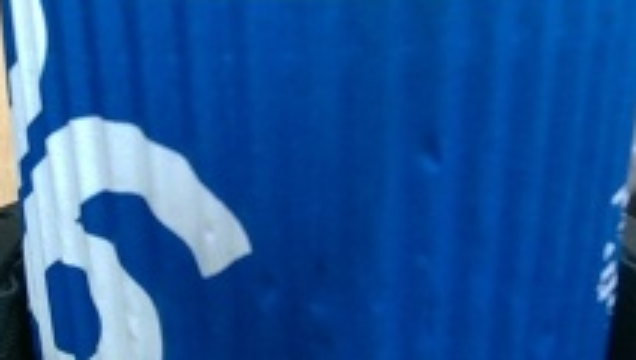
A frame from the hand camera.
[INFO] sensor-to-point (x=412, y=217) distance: 5 centimeters.
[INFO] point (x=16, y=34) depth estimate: 6 centimeters.
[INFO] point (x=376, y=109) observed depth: 5 centimeters.
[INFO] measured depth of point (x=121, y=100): 5 centimeters.
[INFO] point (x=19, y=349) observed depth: 7 centimeters.
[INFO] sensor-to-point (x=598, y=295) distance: 7 centimeters.
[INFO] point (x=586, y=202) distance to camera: 6 centimeters.
